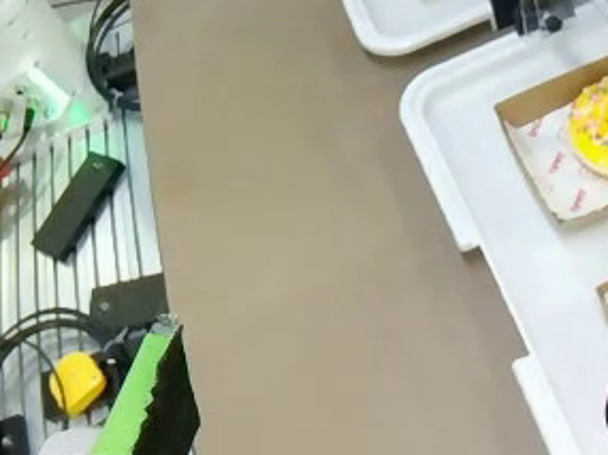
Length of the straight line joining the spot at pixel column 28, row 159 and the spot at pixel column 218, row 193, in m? 0.464 m.
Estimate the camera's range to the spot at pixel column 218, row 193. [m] 0.718 m.
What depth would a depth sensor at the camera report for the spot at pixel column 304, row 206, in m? 0.677 m.
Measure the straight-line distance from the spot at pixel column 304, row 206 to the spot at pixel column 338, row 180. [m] 0.037 m.
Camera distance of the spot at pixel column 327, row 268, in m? 0.638 m.
